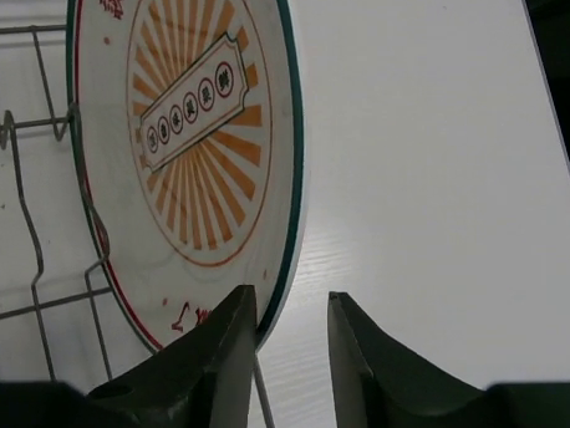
How far into the scene is the white plate near (189, 115), counting from the camera?
(A) 108 mm
(B) 186 mm
B
I'd like the distance from the camera to pixel (512, 42).
(A) 473 mm
(B) 930 mm
(C) 241 mm
A
what depth is pixel (197, 294) at
(A) 97 mm
(B) 391 mm
(C) 194 mm
C
